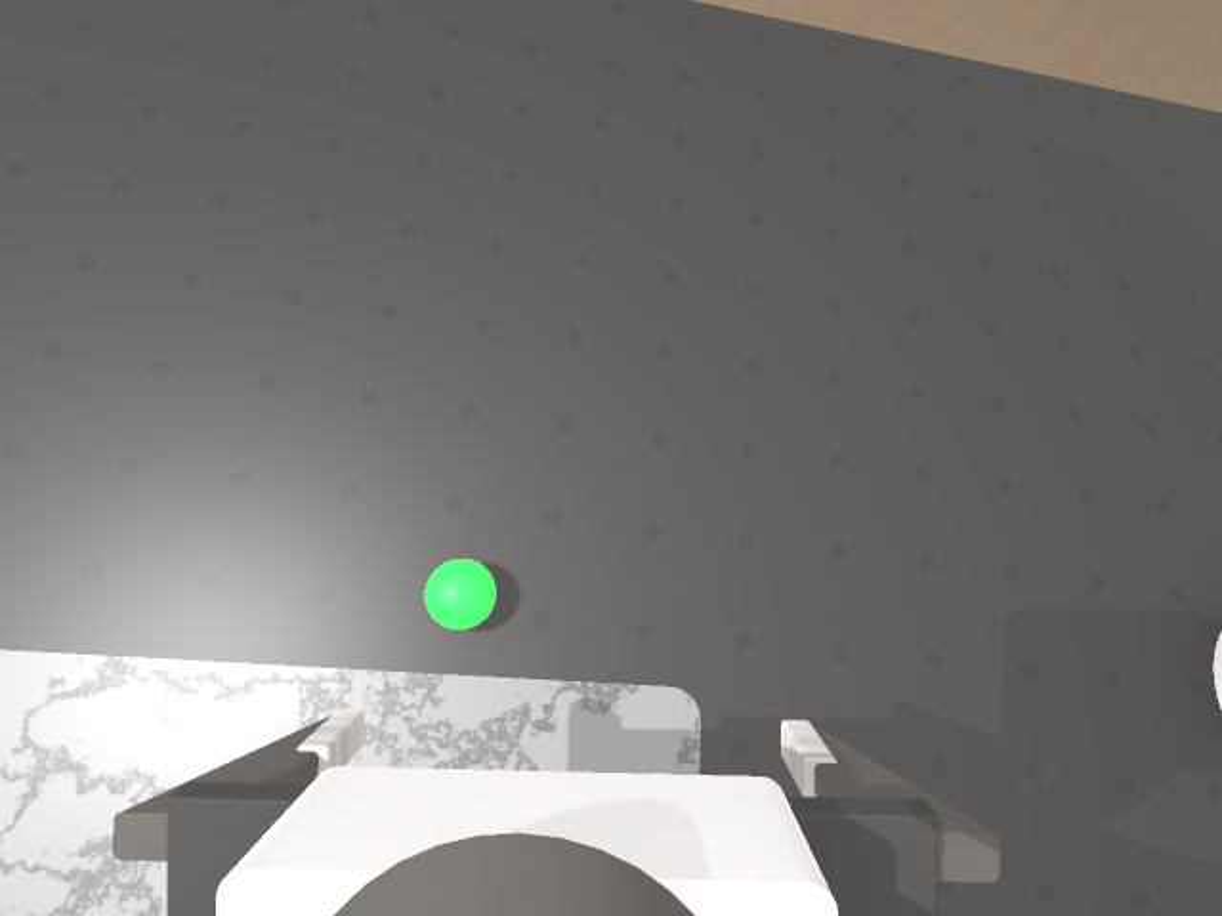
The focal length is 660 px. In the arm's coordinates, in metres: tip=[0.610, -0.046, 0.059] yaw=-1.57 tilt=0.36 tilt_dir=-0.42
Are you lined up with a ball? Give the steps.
Ball: pixel (461, 594)
Going straight down, the gripper lands at: (546, 705)
Offset right in the picture ≈ -0.035 m
Offset up in the picture ≈ 0.041 m
Picture right, in the arm's axes = (cos(yaw), sin(yaw)) = (cos(-1.57), sin(-1.57)) = (0.001, -1.000)
Picture up, in the arm's axes = (-sin(yaw), cos(yaw)) = (1.000, 0.001)
Move = offset right × picture right + offset up × picture up = -0.035 × (0.001, -1.000) + 0.041 × (1.000, 0.001) = (0.041, 0.035) m
Goal = tip + move = (0.610, -0.046) + (0.041, 0.035) = (0.651, -0.011) m
Length of the move = √(0.041² + 0.035²) = 0.054 m
Lined up (within 0.02 m)? 0.054 ≥ 0.02, so no
